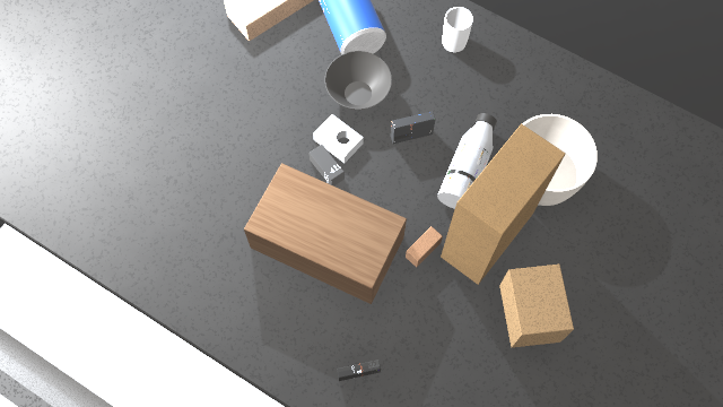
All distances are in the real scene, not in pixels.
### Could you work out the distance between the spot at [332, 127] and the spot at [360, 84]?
about 96 mm

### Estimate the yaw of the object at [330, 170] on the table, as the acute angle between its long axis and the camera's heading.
about 37 deg

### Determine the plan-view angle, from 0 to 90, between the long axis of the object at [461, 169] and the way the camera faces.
about 22 deg

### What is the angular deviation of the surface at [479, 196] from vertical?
about 90 deg

